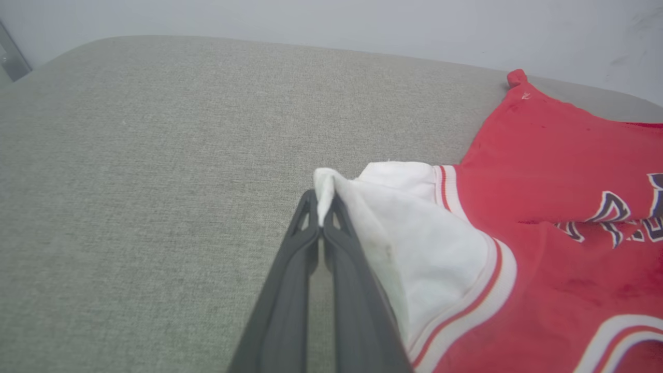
Seen from the camera, the spot at pixel (71,14) lies at a depth of 50.4 cm.
Seen from the camera, the spot at pixel (545,14) lies at a depth of 51.8 cm.
The distance separating the spot at pixel (132,51) and the spot at pixel (452,102) is roughly 42.2 cm.
The spot at pixel (440,139) lies at roughly 24.6 cm from the camera.
In this photo, of the spot at pixel (553,22) and the spot at pixel (132,51), the more distant one is the spot at pixel (553,22).
The camera depth at the spot at pixel (236,81) is 28.1 cm.
The z-distance from the camera to the spot at pixel (452,102) is 29.9 cm.
